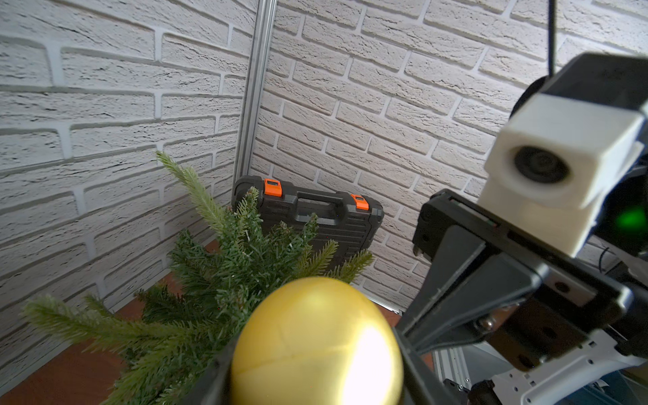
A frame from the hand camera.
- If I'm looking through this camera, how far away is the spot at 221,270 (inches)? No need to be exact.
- 8 in
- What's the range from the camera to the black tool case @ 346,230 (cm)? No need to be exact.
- 60 cm
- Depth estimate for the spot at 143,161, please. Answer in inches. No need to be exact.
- 17 in
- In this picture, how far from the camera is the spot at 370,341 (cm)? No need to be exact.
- 7 cm
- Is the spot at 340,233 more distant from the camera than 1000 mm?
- no
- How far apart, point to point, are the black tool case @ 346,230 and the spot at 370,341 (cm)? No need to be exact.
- 53 cm
